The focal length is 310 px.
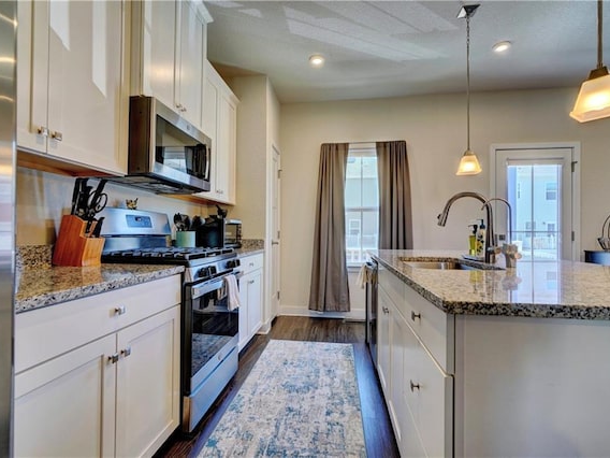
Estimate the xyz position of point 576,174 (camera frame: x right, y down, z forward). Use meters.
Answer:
(3.16, -0.63, 3.70)

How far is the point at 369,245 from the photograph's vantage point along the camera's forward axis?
13.1 feet

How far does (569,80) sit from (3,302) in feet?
16.2

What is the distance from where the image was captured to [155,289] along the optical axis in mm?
1329

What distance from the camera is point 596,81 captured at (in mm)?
1503

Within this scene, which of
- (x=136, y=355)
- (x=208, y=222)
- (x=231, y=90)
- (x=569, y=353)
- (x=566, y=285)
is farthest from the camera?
(x=231, y=90)

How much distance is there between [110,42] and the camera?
1.44 m

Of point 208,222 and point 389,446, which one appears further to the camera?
point 208,222

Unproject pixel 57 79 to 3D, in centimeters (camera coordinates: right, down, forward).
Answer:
(-95, -58, 115)

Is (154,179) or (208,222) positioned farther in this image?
(208,222)

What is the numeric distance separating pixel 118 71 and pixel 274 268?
8.65 ft

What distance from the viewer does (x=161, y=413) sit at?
1.39 meters

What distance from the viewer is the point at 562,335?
0.77m

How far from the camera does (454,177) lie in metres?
3.86

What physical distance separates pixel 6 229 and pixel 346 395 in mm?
2015

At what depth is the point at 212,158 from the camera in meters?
2.64

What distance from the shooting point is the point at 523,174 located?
12.4ft

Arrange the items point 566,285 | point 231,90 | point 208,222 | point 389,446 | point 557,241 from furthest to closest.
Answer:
point 557,241, point 231,90, point 208,222, point 389,446, point 566,285

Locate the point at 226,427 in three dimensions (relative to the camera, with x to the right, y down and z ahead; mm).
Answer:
(-434, 1082, 1661)

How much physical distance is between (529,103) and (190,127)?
3971 millimetres

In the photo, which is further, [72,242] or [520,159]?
[520,159]

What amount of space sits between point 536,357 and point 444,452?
0.34 metres

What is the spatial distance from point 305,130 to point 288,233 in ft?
4.53
